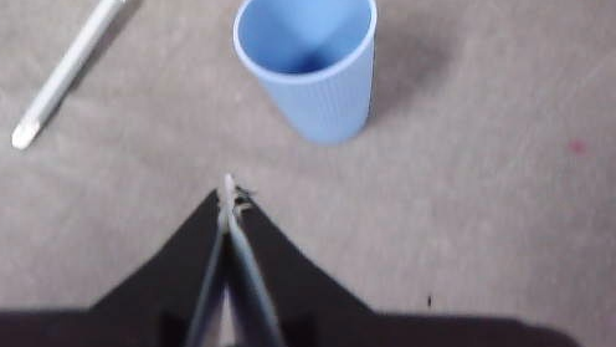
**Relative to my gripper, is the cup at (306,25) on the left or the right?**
right

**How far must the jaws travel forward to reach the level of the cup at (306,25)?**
approx. 24.5 centimeters

